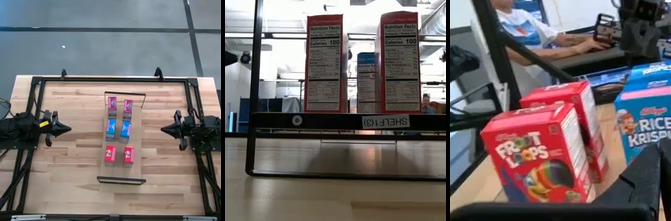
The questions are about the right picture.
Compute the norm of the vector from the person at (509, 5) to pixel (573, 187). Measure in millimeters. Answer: approx. 1266 millimeters
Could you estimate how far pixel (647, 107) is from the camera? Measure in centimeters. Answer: approx. 24.0 centimeters
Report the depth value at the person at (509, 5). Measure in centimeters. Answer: approx. 138.0 centimeters
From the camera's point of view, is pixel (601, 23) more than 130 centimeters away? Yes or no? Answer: no
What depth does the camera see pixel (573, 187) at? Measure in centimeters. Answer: approx. 26.5 centimeters
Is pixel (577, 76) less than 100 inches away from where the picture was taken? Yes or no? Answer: yes
